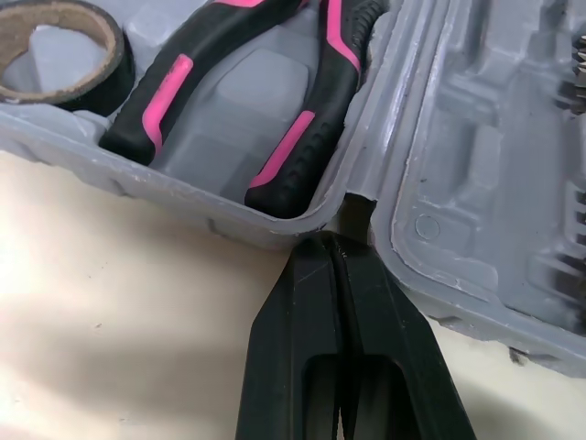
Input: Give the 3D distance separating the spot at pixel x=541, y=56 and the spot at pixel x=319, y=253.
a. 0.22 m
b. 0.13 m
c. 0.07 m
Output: b.
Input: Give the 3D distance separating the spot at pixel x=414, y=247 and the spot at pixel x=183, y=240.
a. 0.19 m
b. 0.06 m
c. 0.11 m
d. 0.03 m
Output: b.
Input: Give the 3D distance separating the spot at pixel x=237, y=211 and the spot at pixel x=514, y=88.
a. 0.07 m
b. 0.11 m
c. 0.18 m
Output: b.
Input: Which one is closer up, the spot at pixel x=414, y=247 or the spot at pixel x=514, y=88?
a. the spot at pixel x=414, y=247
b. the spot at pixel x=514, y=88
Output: a.
